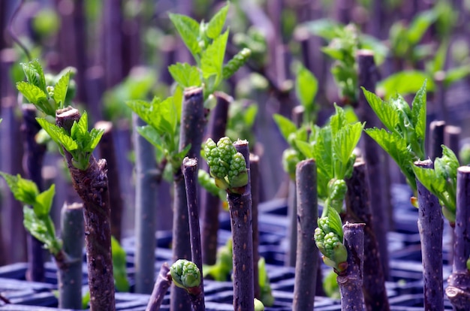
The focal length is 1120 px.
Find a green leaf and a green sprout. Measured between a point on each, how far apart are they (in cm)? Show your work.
Green leaf: at (420, 112), depth ≈ 53.0 cm
Green sprout: at (400, 130), depth ≈ 53.7 cm
Difference across the image ≈ 1.2 cm
Depth difference = 53.7 − 53.0 = 0.7 cm
Total distance = √(difference across the image² + depth difference²) = √(1.2² + 0.7²) = 1.4 cm
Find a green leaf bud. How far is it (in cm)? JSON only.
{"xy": [185, 274], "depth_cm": 51.2}
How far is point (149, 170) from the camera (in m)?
0.66
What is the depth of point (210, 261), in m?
0.72
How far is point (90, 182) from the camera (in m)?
0.53
